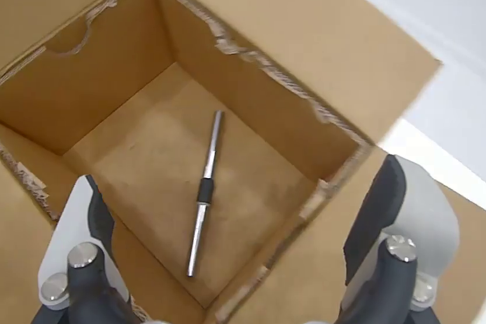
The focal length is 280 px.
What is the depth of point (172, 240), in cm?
36.0
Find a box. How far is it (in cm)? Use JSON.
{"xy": [84, 59], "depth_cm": 32.1}
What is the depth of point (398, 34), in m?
0.283
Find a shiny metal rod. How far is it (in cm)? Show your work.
Pixel: (206, 190)
Opposite edges: (187, 275), (222, 112)
Size in the image = √((222 - 187)² + (275 - 112)²) = 167 px
Real size ≈ 21.4 cm
Depth = focal length · real size / size in the image = 280 · 21.4 / 167 = 35.9 cm
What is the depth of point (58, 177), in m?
0.290
